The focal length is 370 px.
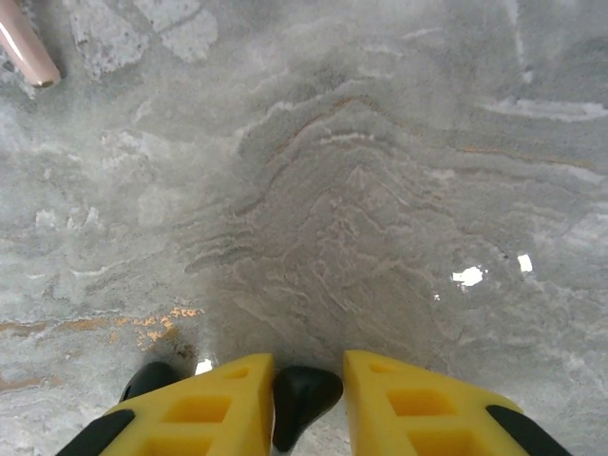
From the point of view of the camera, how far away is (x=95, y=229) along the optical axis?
8.7 centimetres

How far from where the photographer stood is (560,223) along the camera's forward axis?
0.082m

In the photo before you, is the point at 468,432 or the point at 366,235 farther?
the point at 366,235

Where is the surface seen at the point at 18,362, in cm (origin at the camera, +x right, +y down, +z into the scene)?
(-7.6, 3.6, 9.8)

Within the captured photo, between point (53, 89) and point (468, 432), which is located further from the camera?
point (53, 89)

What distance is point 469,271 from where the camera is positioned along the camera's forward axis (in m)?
0.086

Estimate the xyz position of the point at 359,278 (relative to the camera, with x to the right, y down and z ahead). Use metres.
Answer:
(0.013, 0.012, 0.087)

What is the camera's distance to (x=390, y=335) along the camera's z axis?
0.091 metres

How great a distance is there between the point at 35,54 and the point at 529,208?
0.108 metres

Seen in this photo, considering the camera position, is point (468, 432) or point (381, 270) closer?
point (468, 432)

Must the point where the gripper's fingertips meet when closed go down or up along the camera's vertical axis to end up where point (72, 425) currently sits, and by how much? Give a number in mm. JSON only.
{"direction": "down", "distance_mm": 19}

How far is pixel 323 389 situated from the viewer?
8.9cm

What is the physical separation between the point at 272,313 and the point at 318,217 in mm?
27

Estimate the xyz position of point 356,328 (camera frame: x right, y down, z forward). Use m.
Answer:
(0.013, 0.024, 0.091)

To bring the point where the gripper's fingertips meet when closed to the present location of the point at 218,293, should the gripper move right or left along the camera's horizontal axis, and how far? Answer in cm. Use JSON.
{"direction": "left", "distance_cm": 2.2}

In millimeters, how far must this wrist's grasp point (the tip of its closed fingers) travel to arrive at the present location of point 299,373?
4

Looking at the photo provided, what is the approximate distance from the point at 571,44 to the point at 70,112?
10.5 cm

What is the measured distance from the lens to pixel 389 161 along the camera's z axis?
0.264 ft

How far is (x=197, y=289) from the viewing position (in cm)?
9.0

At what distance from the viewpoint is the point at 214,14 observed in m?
0.075

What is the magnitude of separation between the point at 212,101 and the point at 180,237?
0.105ft

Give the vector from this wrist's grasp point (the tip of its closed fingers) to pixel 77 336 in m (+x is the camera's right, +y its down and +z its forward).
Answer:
(-0.060, -0.007, 0.002)

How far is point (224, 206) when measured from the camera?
0.085 m

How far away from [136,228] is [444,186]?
71 millimetres
